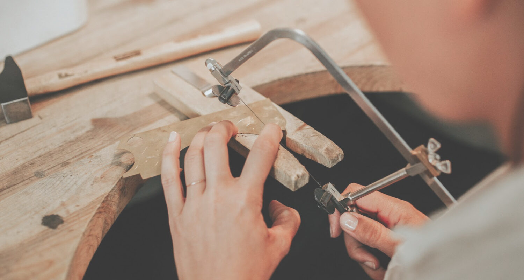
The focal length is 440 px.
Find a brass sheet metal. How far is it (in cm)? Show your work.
Pixel: (187, 132)
Opposite edges: (118, 147), (275, 108)
Apparent size = sqrt((275 - 118)^2 + (147 - 108)^2) = 162 px
True size ≈ 15.3 cm
Distance from the camera = focal length * true size / apparent size = 440 * 15.3 / 162 = 41.6 cm
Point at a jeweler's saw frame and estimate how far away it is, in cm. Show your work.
Pixel: (358, 97)
Opposite edges: (207, 60), (455, 201)
Apparent size = sqrt((455 - 207)^2 + (201 - 60)^2) = 285 px
True size ≈ 21.2 cm
Distance from the camera = focal length * true size / apparent size = 440 * 21.2 / 285 = 32.7 cm
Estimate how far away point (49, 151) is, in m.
0.412
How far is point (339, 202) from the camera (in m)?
0.388
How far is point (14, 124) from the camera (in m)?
0.442
